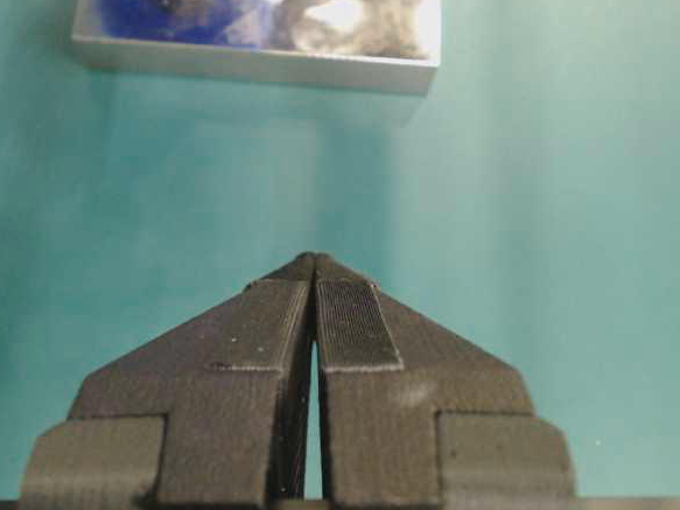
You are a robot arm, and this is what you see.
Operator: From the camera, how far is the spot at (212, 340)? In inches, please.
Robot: 3.9
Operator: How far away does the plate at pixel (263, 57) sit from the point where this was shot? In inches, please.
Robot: 11.7
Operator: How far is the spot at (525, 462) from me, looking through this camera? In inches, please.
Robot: 3.0
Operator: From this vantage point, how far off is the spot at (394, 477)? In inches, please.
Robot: 2.9
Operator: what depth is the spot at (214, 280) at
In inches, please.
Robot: 11.4
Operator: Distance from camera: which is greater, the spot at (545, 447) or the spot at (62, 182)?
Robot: spot at (62, 182)
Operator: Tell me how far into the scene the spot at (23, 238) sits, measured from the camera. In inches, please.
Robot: 11.4
